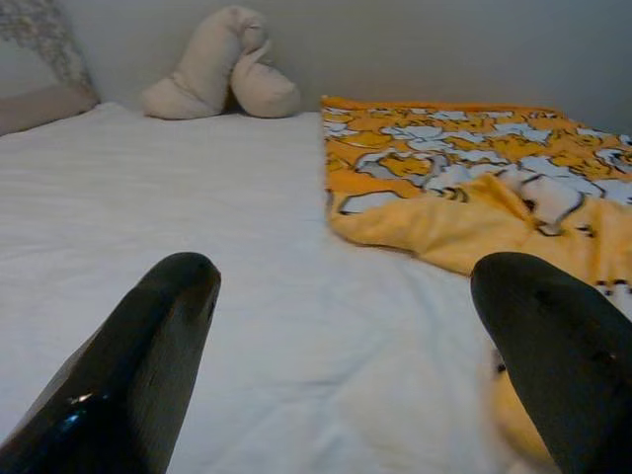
### Distance of the surface at (372, 261) from the lens?
A. 98 cm
B. 45 cm
C. 21 cm
B.

### what is distance between the surface at (372, 261) and the surface at (315, 321)
A. 17 cm
B. 12 cm
B.

### please estimate depth for the surface at (523, 339)
A. 8 cm
B. 23 cm
C. 14 cm
D. 5 cm
A.

### Looking at this photo, what's the depth of the surface at (315, 321)?
A. 311 cm
B. 152 cm
C. 37 cm
D. 75 cm
C.

### Guess how far the surface at (437, 156) is from the lens.
A. 146 cm
B. 80 cm
B.

### Compare the surface at (203, 219) with the surface at (159, 342): which one is closer to the camera?
A. the surface at (159, 342)
B. the surface at (203, 219)
A.

